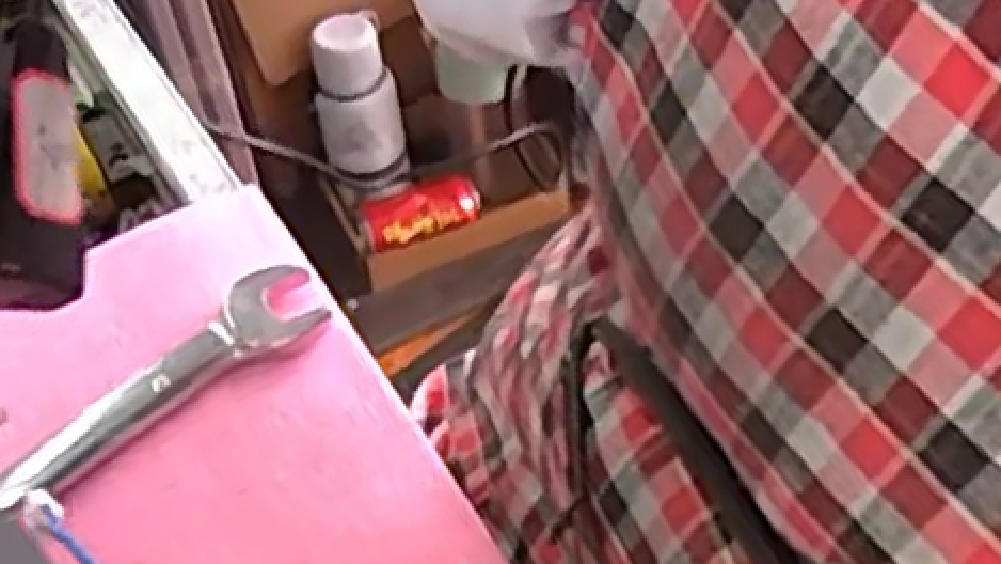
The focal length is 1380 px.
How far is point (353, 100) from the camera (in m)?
1.259
